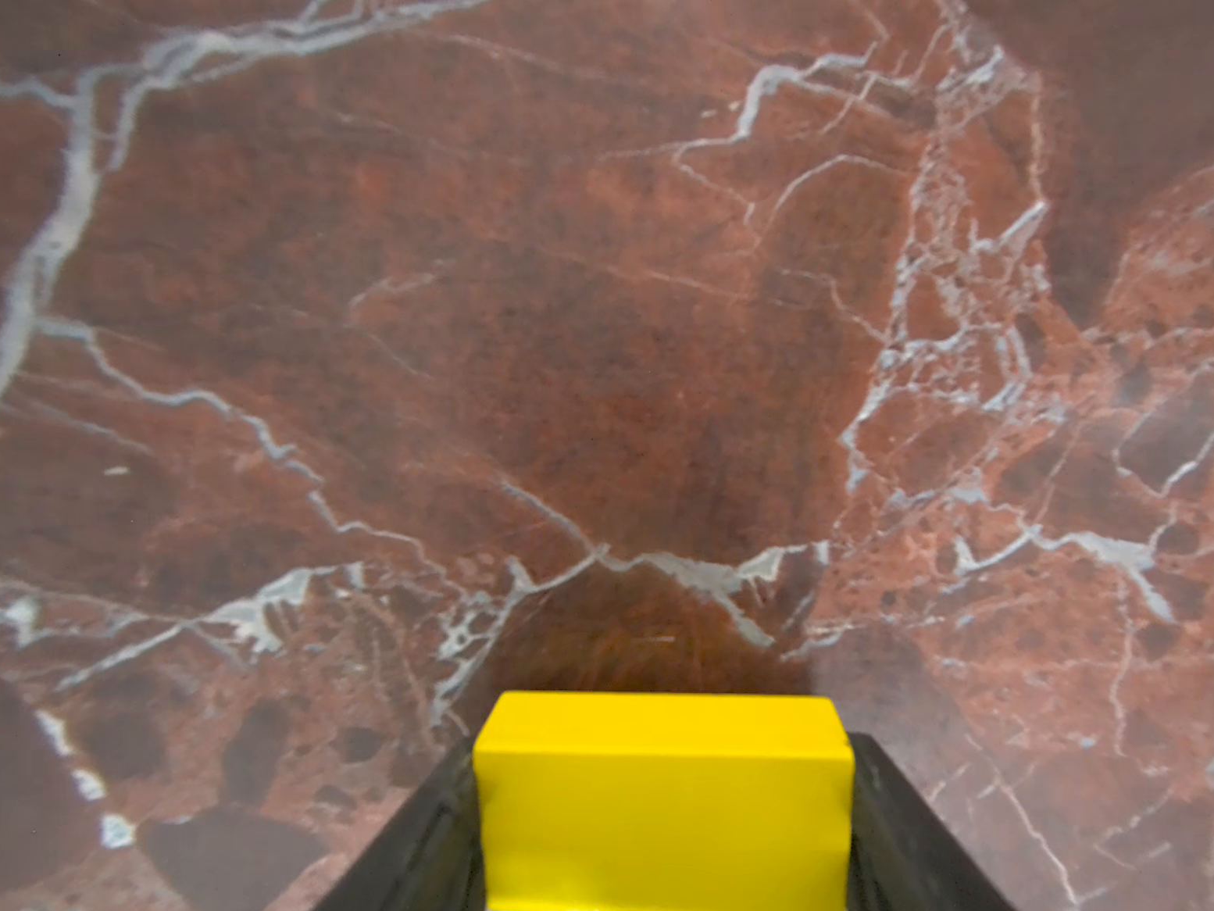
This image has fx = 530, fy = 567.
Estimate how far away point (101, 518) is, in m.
0.094
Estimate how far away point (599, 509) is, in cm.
10.1
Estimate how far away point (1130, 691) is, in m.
0.113
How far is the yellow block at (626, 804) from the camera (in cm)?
8.5
